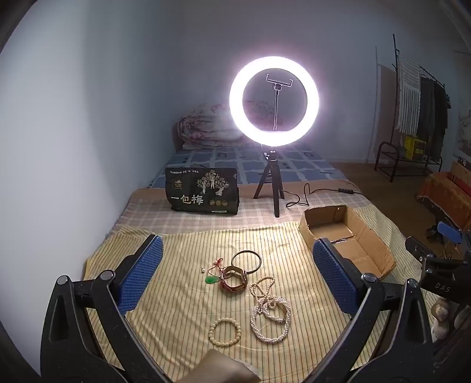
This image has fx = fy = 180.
In this image, is the black snack bag narrower than 20 cm?
(1) No
(2) Yes
2
Which one's nearer, the black snack bag or the yellow striped cloth?
(1) the yellow striped cloth
(2) the black snack bag
1
What's the as-the-crow-flies distance from the tripod at 272,174 to the yellow striped cloth at 174,314?
(1) 139.0 cm
(2) 46.8 cm
(3) 96.7 cm
(4) 67.3 cm
2
